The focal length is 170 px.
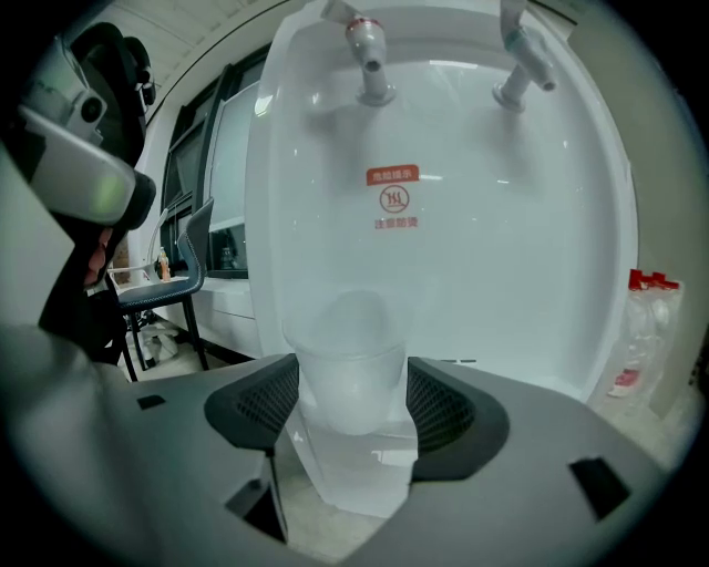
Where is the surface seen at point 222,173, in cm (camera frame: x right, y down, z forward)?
(-100.0, -81.6, 95.8)

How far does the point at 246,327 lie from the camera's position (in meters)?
0.61

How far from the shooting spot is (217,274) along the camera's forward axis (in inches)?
40.89

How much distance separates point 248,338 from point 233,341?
128mm

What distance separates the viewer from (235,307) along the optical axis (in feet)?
2.00

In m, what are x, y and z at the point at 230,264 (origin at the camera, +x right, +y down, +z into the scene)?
(-0.972, -0.125, 1.163)

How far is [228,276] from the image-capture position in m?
1.01

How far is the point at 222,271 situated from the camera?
3.400 ft

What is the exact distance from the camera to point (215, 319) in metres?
0.66

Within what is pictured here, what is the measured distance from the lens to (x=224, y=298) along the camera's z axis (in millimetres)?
620

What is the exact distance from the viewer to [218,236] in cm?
110.6
